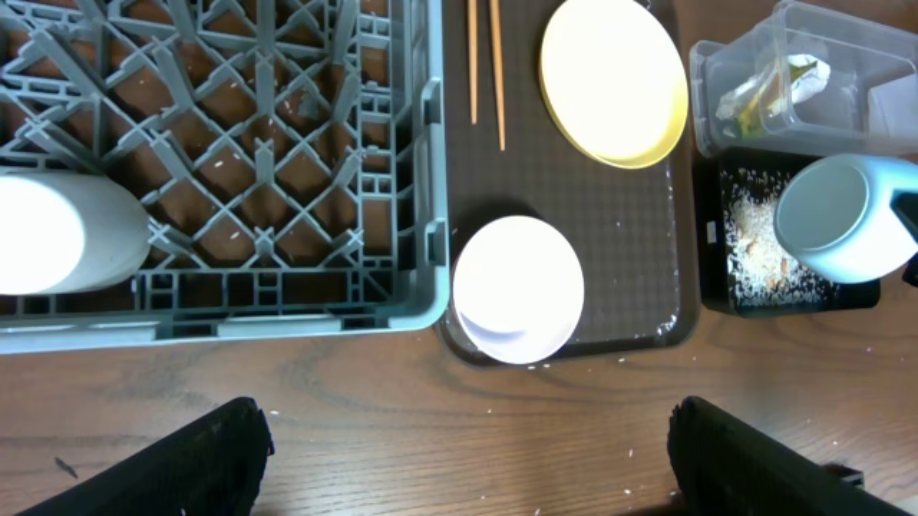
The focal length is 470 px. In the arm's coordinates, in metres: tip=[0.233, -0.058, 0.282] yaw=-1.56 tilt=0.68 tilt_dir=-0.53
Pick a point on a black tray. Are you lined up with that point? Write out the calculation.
Black tray: at (620, 209)
Going straight down, the gripper lands at: (315, 340)
Error right in the picture ≈ 0.294 m
Error up in the picture ≈ 0.129 m
Picture right, in the arm's axes = (cos(yaw), sin(yaw)) = (cos(-1.56), sin(-1.56)) = (0.011, -1.000)
Picture up, in the arm's axes = (-sin(yaw), cos(yaw)) = (1.000, 0.011)
Move = error right * picture right + error up * picture up = 0.294 * (0.011, -1.000) + 0.129 * (1.000, 0.011) = (0.132, -0.293) m
Goal = tip + move = (0.233, -0.058) + (0.132, -0.293) = (0.365, -0.351) m
Length of the move = sqrt(0.132^2 + (-0.293)^2) = 0.321 m
Lined up (within 0.02 m)? 0.321 >= 0.02, so no
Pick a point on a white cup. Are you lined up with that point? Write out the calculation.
White cup: at (75, 231)
Going straight down, the gripper lands at: (315, 340)
Error right in the picture ≈ -0.126 m
Error up in the picture ≈ 0.059 m
Picture right, in the arm's axes = (cos(yaw), sin(yaw)) = (cos(-1.56), sin(-1.56)) = (0.011, -1.000)
Picture up, in the arm's axes = (-sin(yaw), cos(yaw)) = (1.000, 0.011)
Move = error right * picture right + error up * picture up = -0.126 * (0.011, -1.000) + 0.059 * (1.000, 0.011) = (0.058, 0.127) m
Goal = tip + move = (0.233, -0.058) + (0.058, 0.127) = (0.291, 0.069) m
Length of the move = sqrt(0.058^2 + 0.127^2) = 0.140 m
Lined up (within 0.02 m)? 0.140 >= 0.02, so no
